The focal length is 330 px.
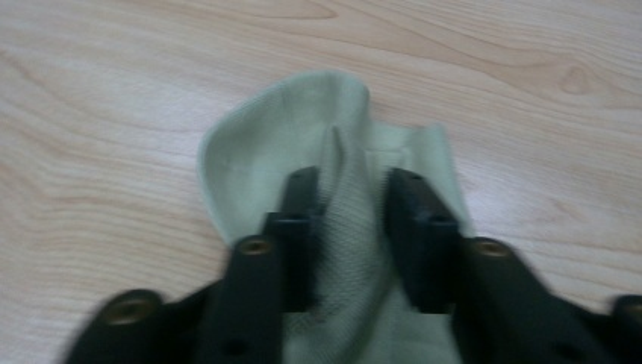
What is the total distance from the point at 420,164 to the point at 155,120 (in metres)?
0.098

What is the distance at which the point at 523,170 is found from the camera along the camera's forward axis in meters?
0.124

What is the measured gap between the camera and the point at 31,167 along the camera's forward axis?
0.116 metres

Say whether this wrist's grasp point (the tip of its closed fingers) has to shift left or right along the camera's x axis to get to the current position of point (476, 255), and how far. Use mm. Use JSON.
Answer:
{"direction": "right", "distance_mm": 23}

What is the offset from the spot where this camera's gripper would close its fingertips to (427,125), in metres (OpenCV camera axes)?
(0.033, -0.029, 0.016)

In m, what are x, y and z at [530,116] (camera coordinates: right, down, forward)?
(0.085, -0.026, 0.132)

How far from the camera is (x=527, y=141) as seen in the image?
128 millimetres

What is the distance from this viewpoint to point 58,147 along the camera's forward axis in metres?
0.119

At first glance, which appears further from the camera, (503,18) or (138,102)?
(503,18)

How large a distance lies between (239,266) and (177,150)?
7.3 centimetres

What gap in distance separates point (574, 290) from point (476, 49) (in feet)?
0.331

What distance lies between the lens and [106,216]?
0.112 metres

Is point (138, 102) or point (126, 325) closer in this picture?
point (126, 325)

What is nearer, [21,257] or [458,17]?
[21,257]

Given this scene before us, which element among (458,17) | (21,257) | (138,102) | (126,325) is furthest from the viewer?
(458,17)

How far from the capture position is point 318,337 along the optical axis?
0.262 feet

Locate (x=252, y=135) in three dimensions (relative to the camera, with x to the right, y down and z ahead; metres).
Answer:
(-0.021, -0.014, 0.099)

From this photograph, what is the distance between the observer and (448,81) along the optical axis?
0.445ft

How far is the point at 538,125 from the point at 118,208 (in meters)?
0.161

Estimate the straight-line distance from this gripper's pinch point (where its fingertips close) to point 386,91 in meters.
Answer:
0.051

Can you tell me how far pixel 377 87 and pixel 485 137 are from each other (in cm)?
4.6

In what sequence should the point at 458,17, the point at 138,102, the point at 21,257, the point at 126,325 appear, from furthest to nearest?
the point at 458,17
the point at 138,102
the point at 21,257
the point at 126,325

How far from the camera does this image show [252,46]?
0.137 m

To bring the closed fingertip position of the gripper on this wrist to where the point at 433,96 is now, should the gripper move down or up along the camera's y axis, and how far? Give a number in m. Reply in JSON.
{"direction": "up", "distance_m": 0.041}

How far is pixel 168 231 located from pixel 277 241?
58 millimetres

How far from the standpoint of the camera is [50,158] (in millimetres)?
118

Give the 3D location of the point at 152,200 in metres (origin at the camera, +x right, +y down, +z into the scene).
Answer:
(-0.058, 0.007, 0.114)
